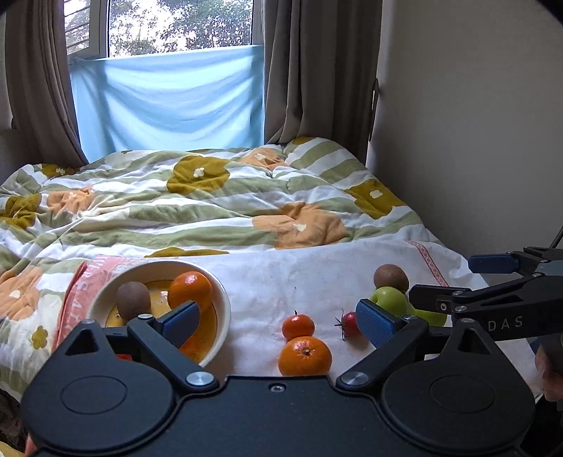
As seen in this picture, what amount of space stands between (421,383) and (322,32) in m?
1.39

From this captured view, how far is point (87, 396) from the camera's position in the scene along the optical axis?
4.4cm

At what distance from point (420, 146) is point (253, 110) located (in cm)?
94.8

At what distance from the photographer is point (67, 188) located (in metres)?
0.88

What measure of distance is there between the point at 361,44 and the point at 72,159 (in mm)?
1752

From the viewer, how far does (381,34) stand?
3.376ft

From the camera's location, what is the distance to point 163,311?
1.070ft

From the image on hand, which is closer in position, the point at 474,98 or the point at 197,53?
the point at 474,98

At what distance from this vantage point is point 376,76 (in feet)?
3.91

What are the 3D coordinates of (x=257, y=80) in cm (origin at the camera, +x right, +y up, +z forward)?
(-11.8, 93.0, 128.2)

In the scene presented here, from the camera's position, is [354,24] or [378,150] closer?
[354,24]

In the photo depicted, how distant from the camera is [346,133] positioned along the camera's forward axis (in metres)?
1.39

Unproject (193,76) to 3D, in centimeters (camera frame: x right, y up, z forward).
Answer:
(-47.0, 93.5, 119.0)

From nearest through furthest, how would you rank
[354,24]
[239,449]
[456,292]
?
1. [239,449]
2. [456,292]
3. [354,24]

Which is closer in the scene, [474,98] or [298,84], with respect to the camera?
[474,98]

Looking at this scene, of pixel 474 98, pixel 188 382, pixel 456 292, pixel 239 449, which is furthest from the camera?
pixel 474 98

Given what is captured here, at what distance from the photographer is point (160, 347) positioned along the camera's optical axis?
0.08 meters

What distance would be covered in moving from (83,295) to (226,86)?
1.36 metres

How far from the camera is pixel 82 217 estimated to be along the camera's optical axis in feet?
2.47

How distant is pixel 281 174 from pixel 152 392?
1.05 metres

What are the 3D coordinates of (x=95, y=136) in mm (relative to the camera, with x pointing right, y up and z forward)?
(-1116, 659, 1221)

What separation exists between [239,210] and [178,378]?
81.5 centimetres

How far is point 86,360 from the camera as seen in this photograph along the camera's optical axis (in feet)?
0.19
